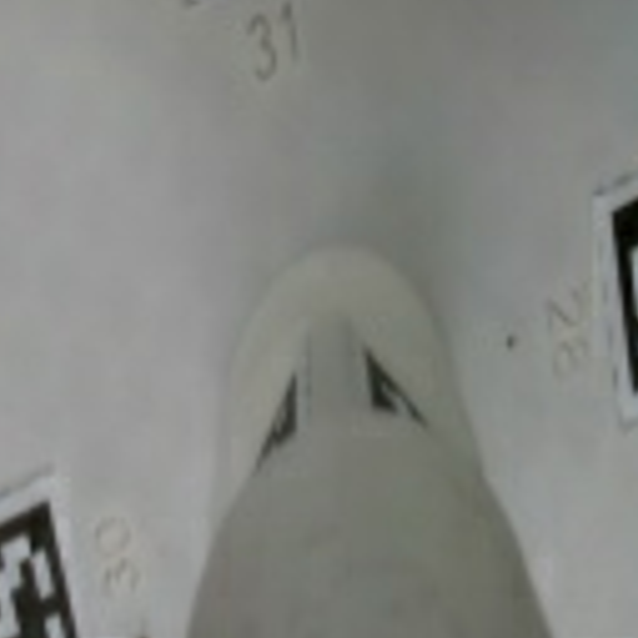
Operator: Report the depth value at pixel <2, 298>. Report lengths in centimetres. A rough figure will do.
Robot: 14
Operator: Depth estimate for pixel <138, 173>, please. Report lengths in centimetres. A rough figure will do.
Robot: 14
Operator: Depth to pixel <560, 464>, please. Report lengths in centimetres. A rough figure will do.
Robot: 15
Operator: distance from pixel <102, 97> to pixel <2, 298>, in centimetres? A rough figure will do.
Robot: 3
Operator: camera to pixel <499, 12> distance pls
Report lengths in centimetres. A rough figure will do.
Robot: 14
